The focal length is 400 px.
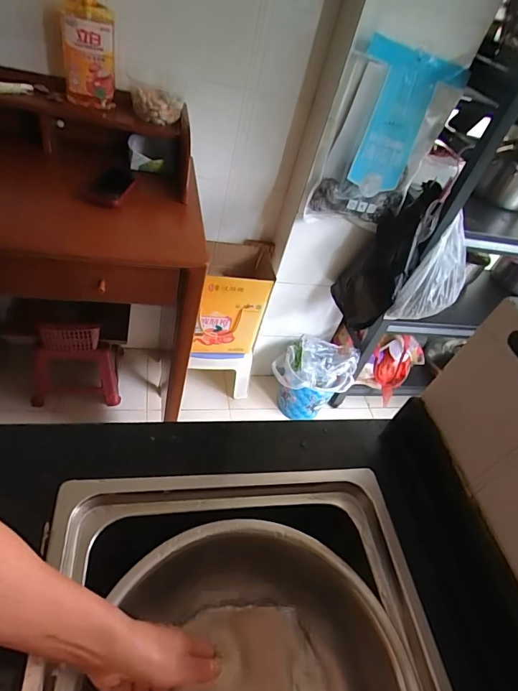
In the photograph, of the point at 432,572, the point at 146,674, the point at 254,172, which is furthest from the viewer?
the point at 254,172

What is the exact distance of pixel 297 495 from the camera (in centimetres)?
53.1

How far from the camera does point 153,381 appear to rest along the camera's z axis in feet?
5.096

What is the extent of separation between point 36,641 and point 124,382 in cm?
122.9

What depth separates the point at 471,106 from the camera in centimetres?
144.9

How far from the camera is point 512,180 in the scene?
1310 millimetres

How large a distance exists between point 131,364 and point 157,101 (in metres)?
0.910

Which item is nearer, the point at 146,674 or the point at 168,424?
the point at 146,674

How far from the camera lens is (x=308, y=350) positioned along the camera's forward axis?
1.418 m

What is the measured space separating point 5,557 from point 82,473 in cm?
17.5

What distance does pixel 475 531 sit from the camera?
1.606 ft

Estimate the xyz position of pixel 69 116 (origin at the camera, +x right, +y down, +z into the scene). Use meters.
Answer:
(-0.440, -0.530, 0.934)

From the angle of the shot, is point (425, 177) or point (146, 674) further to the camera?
point (425, 177)

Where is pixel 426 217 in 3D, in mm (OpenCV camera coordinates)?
(464, -355, 1116)

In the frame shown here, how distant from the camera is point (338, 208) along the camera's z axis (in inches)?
45.20

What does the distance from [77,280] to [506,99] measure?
1.014 meters

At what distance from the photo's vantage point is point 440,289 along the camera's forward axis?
118.7 centimetres

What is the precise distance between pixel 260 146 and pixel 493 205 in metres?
0.843

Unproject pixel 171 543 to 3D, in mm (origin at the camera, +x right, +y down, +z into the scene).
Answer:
(-98, 221, 451)

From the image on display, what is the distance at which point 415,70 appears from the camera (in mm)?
1026

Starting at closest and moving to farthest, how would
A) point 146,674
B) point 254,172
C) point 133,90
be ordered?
point 146,674, point 133,90, point 254,172

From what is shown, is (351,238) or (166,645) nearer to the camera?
(166,645)

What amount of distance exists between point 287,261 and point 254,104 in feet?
1.505
